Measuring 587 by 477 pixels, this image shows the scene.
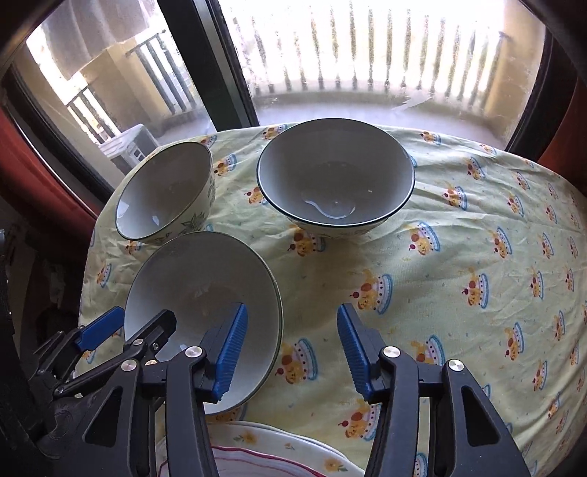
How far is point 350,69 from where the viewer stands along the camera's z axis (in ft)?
4.292

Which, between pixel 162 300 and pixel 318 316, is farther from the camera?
pixel 318 316

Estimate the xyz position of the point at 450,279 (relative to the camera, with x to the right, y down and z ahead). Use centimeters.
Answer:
(15.2, 2.7, 17.7)

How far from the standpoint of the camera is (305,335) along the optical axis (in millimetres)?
178

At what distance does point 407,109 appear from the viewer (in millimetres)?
1384

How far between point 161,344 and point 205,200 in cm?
12.9

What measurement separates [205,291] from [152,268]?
1.84 inches

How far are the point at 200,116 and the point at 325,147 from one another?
2096 mm

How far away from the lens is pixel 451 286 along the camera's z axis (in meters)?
0.174

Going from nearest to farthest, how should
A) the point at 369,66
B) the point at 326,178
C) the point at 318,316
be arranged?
the point at 318,316 < the point at 326,178 < the point at 369,66

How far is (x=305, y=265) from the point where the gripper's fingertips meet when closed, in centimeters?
8.2

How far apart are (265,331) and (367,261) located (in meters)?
0.117

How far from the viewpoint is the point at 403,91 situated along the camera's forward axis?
1.373 meters

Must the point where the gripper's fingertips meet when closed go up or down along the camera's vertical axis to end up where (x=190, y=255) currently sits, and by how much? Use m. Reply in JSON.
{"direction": "up", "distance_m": 0.034}

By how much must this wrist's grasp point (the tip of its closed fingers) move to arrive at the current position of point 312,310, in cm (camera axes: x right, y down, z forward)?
(1.7, 1.4, 5.8)

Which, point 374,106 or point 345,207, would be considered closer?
point 345,207

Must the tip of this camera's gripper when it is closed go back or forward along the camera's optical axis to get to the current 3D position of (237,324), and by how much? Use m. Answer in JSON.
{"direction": "back", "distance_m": 0.032}

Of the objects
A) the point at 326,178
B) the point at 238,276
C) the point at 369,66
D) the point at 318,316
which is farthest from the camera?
the point at 369,66

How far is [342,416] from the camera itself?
0.146 meters

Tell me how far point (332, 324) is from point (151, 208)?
231mm

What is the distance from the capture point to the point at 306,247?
21.3 centimetres

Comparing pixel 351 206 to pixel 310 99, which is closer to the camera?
pixel 351 206

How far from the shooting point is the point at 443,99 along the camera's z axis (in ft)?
4.266

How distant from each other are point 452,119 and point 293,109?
134.2 cm

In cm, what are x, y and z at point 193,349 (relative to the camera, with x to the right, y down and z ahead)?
(-3.8, 3.8, 7.5)

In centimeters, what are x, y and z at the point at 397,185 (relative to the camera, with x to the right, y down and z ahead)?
(8.5, -5.3, 16.3)

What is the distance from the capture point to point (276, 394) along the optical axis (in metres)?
0.161
